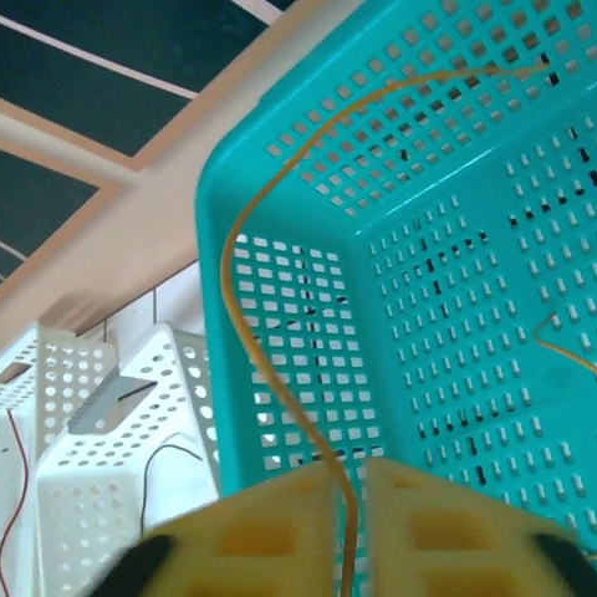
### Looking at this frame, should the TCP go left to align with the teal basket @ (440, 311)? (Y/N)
N

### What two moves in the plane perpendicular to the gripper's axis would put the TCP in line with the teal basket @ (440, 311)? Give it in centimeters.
right by 6cm, down by 6cm

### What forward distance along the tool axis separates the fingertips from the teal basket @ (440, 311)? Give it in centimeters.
19cm

